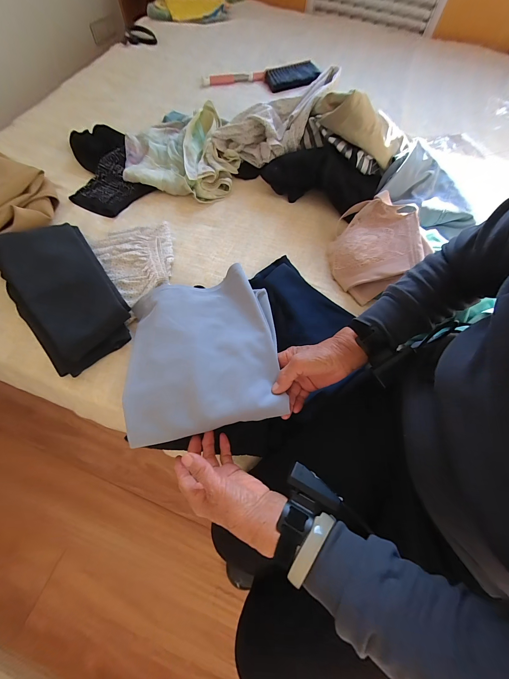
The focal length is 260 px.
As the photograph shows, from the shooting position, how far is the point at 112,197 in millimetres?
659

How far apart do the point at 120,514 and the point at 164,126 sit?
114.9 centimetres

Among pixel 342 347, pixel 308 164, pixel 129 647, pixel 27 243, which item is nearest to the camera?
pixel 342 347

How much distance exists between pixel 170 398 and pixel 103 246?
403 millimetres

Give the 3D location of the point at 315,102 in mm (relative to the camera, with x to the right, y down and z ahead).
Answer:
(143, -554, 608)

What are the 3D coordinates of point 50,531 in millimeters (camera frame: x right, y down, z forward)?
(-594, 557, 759)

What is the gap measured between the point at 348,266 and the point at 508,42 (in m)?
1.388

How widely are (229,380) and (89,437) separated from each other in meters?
0.727

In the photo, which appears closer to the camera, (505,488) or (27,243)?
(505,488)

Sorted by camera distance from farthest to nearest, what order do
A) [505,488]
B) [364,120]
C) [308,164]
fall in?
1. [308,164]
2. [364,120]
3. [505,488]

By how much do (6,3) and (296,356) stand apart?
1.743 meters

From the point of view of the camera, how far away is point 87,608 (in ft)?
2.338

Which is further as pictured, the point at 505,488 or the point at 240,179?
the point at 240,179

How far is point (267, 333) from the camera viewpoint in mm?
448

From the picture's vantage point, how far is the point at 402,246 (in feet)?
1.771

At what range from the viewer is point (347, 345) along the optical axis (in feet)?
1.243

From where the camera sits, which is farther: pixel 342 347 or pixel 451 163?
pixel 451 163

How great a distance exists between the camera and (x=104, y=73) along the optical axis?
778 mm

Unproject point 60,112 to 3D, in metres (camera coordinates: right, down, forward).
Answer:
(-0.529, -0.620, 0.711)

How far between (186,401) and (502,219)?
1.451ft

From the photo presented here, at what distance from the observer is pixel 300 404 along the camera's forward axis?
43.0cm

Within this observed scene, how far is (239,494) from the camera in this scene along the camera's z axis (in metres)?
0.324

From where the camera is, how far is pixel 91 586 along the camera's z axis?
0.734 metres
